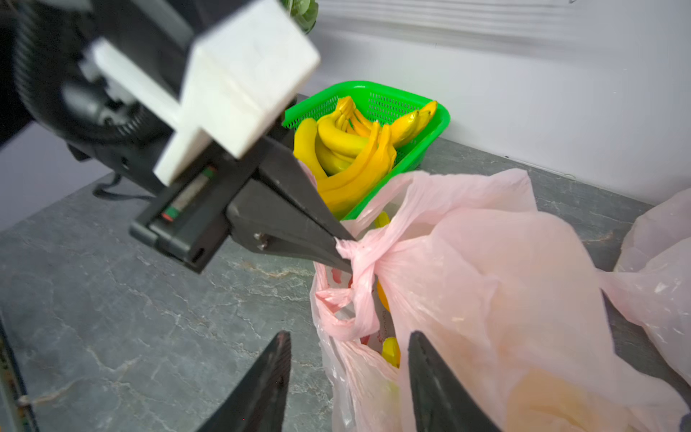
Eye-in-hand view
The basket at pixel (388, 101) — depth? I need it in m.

0.50 m

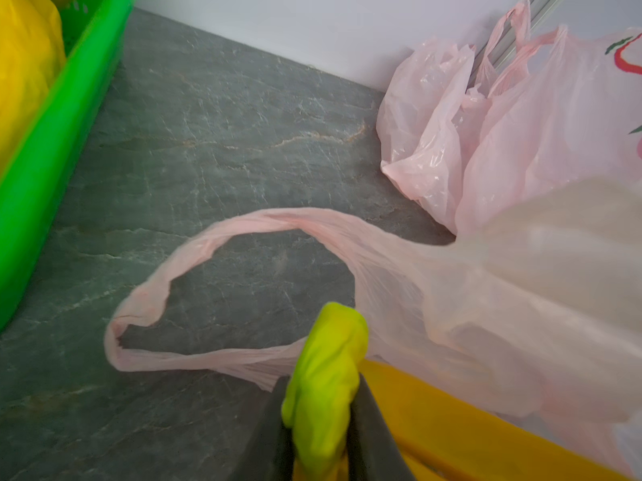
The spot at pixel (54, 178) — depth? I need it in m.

0.11 m

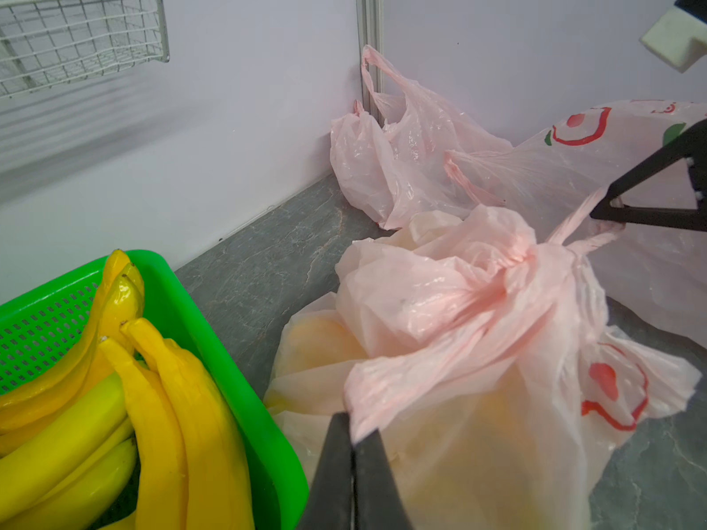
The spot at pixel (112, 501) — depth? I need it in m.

0.22 m

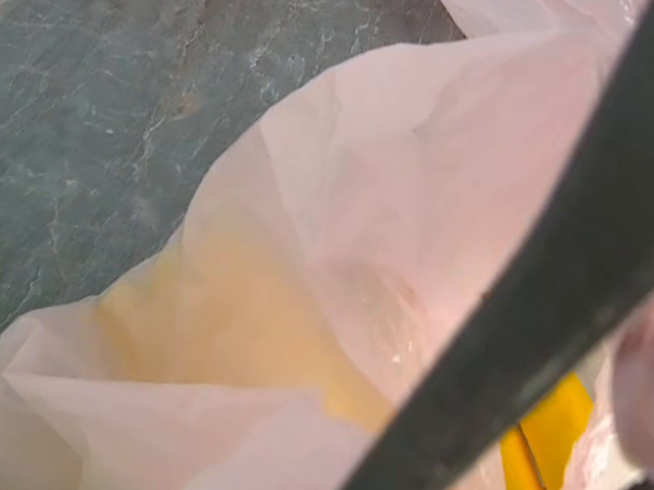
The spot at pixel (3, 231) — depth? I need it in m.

0.41 m

